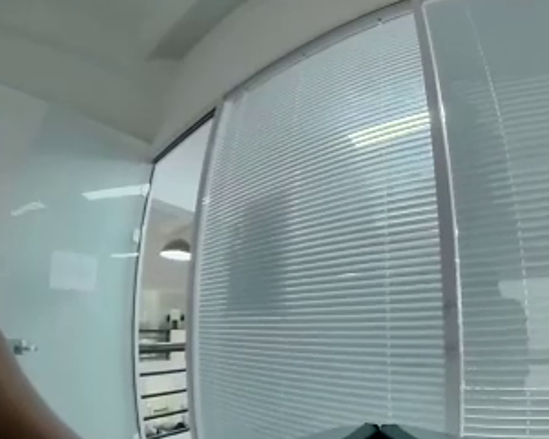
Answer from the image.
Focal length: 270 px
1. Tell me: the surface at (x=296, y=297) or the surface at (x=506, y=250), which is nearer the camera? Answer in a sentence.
Weighing the surface at (x=296, y=297) against the surface at (x=506, y=250) for camera distance, the nearer is the surface at (x=506, y=250).
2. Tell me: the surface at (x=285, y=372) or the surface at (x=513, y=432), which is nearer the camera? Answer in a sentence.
Weighing the surface at (x=285, y=372) against the surface at (x=513, y=432) for camera distance, the nearer is the surface at (x=513, y=432).
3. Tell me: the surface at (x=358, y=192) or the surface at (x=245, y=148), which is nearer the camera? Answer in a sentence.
Weighing the surface at (x=358, y=192) against the surface at (x=245, y=148) for camera distance, the nearer is the surface at (x=358, y=192).
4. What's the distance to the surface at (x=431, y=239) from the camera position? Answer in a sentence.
Measured from the camera, the surface at (x=431, y=239) is 21.0 inches away.
